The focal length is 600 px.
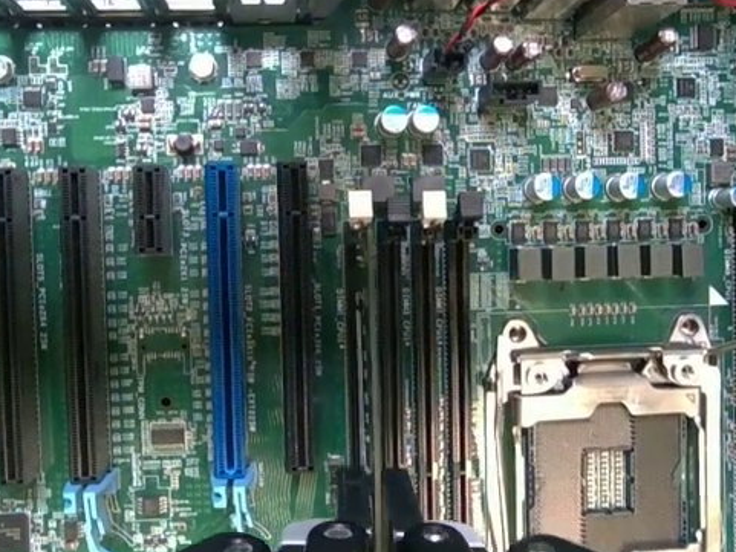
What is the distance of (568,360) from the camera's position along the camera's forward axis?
189 mm

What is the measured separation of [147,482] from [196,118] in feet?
0.360

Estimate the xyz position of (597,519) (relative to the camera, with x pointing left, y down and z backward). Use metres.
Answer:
(-0.071, 0.076, -0.194)

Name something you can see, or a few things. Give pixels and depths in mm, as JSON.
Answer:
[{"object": "white latch", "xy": [361, 207], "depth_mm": 163}, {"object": "processor socket", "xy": [608, 465], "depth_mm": 194}, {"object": "ram", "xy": [374, 372], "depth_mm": 182}, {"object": "motherboard", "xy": [175, 404], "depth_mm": 177}]

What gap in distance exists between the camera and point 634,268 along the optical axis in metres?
0.187

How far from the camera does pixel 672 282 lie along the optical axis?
19.6cm

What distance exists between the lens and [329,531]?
10.3cm

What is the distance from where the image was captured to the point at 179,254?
0.175 m

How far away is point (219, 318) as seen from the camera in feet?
0.553

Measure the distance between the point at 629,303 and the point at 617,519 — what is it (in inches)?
2.65

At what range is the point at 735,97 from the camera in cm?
19.6

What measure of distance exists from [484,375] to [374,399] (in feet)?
0.115

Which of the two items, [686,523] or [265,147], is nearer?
[265,147]

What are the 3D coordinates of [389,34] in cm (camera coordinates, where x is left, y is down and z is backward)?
(-0.6, -7.3, -18.0)

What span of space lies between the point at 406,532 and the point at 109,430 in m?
0.108

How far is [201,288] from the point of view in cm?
17.7

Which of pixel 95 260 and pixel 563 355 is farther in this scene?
pixel 563 355
